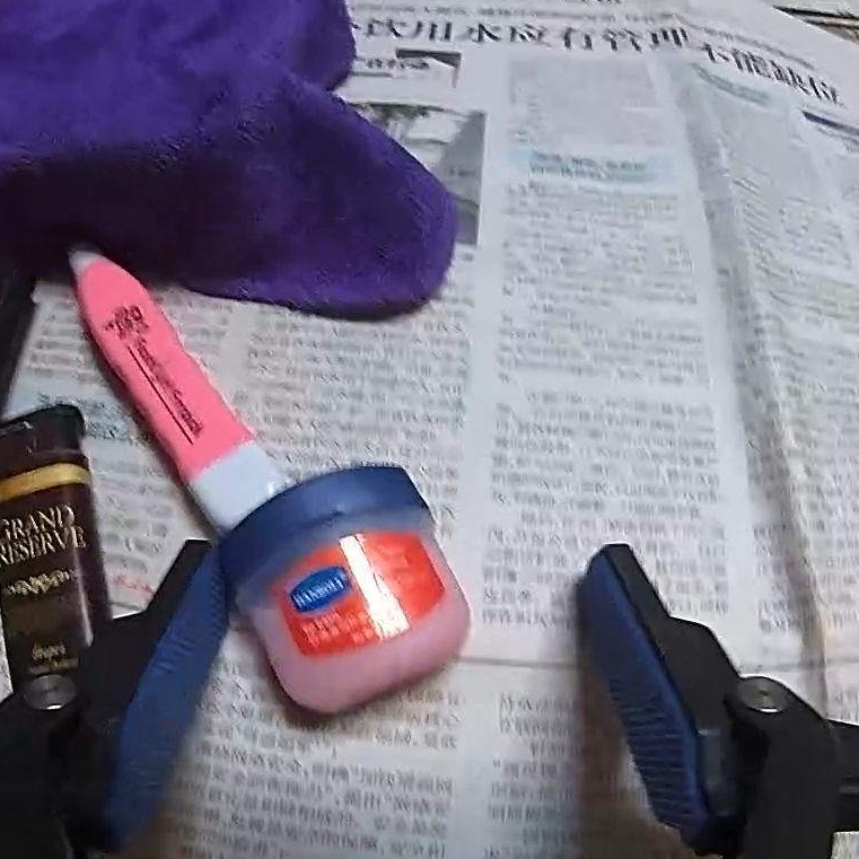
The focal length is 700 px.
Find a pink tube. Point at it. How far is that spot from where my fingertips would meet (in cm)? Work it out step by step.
Where the fingertips would meet: at (411, 571), depth ≈ 12.9 cm
Pink tube: at (165, 388), depth ≈ 13.2 cm
Ahead = object depth - fingertip depth = 13.2 - 12.9 = 0.3 cm
Right of the fingertips ≈ -4.9 cm
Down from the fingertips ≈ -3.5 cm
Total distance = sqrt(ahead^2 + right^2 + down^2) = sqrt(0.3^2 + (-4.9)^2 + (-3.5)^2) = 6.0 cm
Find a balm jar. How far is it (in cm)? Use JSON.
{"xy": [356, 584], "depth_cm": 10.4}
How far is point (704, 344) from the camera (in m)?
0.15
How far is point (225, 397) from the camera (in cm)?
14.5
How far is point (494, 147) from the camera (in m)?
0.19
